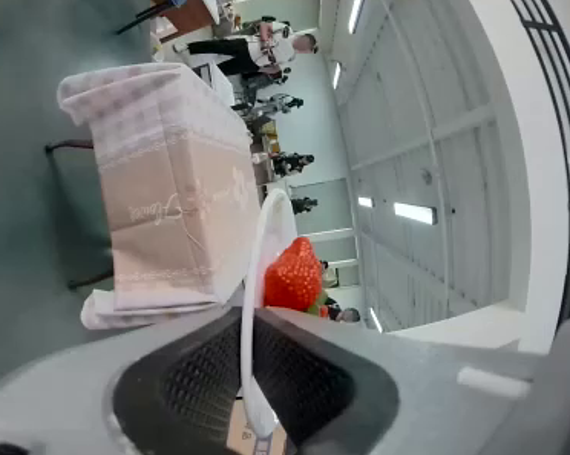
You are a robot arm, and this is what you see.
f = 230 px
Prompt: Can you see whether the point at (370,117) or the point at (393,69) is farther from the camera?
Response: the point at (370,117)

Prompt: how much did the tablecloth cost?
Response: there's no way to tell the price of the tablecloth from a photo.

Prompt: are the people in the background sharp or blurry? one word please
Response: blurry

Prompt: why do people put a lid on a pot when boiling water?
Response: the lid traps heat so the water boils faster.

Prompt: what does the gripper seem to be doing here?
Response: it looks like it's holding or picking up a red strawberry near a cloth-covered table.

